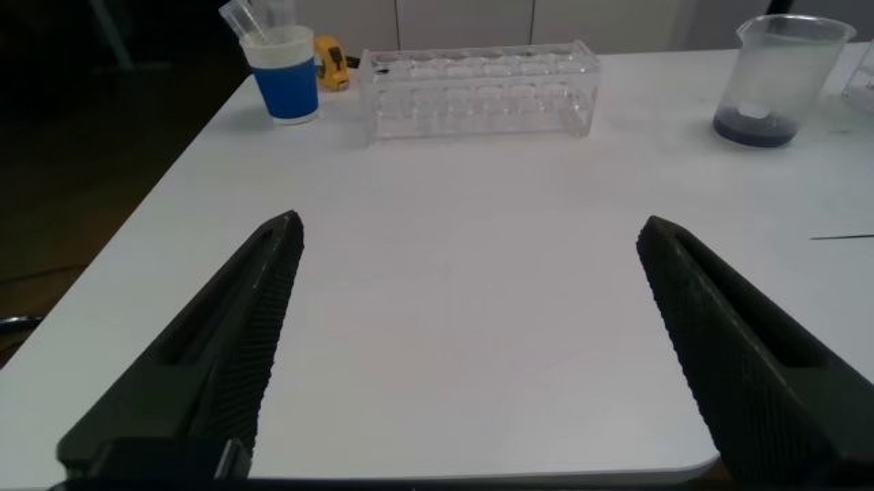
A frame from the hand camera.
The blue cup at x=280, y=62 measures 0.063 meters across.
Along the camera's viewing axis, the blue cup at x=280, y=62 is 0.462 meters out.
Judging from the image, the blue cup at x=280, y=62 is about 0.102 meters long.
